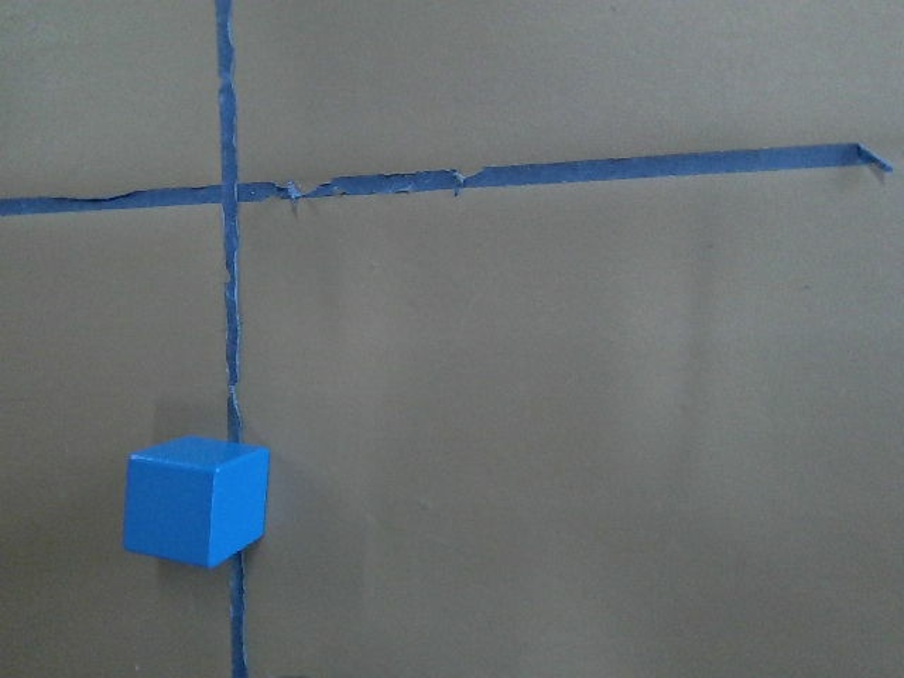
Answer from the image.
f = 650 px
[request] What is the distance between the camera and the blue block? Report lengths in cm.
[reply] The z-distance from the camera to the blue block is 30.7 centimetres.
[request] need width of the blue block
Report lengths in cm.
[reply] The real-world width of the blue block is close to 6.8 centimetres.
